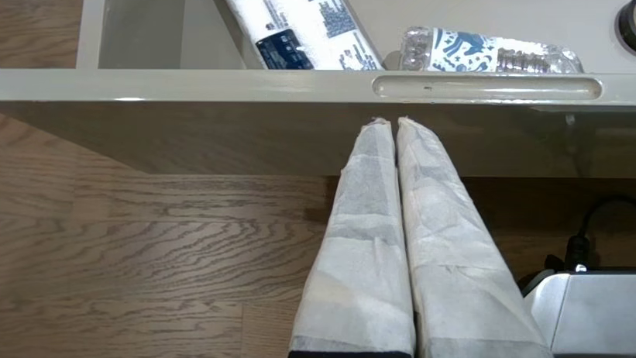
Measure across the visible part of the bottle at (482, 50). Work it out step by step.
Actual size ≈ 15.3 cm
Edge pixels: (401, 48), (574, 53)
Apparent size = √((574 - 401)² + (53 - 48)²) = 173 px
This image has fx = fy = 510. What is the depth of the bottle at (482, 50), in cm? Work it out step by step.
Distance = focal length × actual size / apparent size = 510 × 15.3 / 173 = 45.1 cm
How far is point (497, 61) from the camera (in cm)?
41.3
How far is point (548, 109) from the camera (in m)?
0.264
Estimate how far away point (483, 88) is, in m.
0.260
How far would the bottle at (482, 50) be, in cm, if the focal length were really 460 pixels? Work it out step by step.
Distance = focal length × actual size / apparent size = 460 × 15.3 / 173 = 40.7 cm
